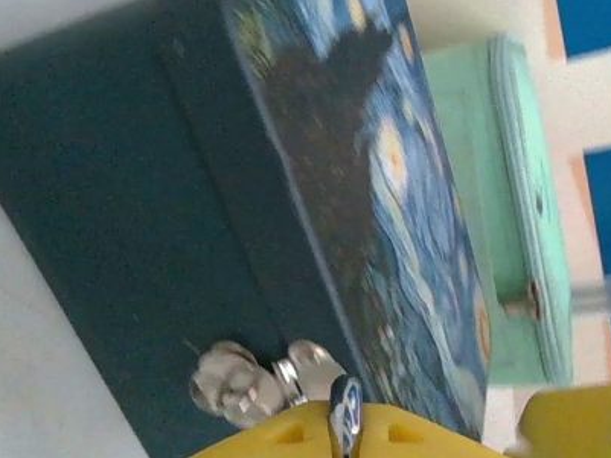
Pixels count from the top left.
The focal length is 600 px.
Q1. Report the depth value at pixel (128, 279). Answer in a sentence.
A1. The camera is separated from pixel (128, 279) by 134 mm.

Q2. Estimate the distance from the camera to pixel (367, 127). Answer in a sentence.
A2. The range from the camera to pixel (367, 127) is 149 mm.

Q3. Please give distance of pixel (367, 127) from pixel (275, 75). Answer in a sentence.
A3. The segment joining pixel (367, 127) and pixel (275, 75) has a length of 46 mm.

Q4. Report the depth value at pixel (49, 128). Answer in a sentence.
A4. Along the camera's viewing axis, pixel (49, 128) is 121 mm out.

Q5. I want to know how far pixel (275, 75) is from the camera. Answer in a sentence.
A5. Relative to the camera, pixel (275, 75) sits at a depth of 109 mm.

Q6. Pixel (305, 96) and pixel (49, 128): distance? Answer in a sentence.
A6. As the crow flies, pixel (305, 96) to pixel (49, 128) is 51 mm.

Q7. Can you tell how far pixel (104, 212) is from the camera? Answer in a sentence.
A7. Pixel (104, 212) lies at roughly 127 mm from the camera.

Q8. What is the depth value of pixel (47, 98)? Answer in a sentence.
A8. The photo places pixel (47, 98) at a depth of 118 mm.

